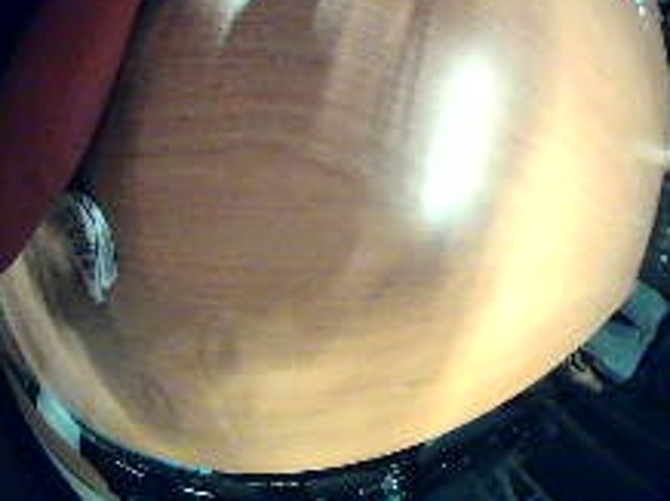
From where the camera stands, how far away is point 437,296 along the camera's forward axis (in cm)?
9.8

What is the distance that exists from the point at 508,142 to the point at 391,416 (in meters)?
0.179

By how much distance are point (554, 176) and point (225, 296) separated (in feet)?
0.548

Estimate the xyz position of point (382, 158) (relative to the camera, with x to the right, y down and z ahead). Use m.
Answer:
(0.014, -0.030, 0.069)

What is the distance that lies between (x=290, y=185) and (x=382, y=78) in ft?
0.144

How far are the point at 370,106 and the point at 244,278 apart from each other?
6.9cm

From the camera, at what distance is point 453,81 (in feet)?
0.195

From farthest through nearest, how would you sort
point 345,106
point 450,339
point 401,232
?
point 450,339
point 401,232
point 345,106

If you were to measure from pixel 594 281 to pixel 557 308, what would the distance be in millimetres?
96

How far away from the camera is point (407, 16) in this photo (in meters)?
0.048

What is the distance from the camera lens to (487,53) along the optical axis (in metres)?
0.055

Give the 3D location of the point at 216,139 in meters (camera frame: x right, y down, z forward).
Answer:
(-0.035, -0.030, 0.059)

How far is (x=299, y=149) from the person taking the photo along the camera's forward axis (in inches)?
2.51

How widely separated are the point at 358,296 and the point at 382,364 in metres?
0.047

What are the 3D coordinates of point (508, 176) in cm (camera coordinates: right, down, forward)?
(7.6, -3.2, 7.9)

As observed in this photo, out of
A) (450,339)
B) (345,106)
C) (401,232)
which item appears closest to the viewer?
(345,106)

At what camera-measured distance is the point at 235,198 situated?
67mm

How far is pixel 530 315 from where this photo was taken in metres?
0.129

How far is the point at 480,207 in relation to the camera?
0.083 meters

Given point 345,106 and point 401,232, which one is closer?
point 345,106

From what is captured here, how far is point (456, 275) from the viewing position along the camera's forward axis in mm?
95

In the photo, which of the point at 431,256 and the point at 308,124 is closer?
the point at 308,124

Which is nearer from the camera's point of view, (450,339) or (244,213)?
(244,213)
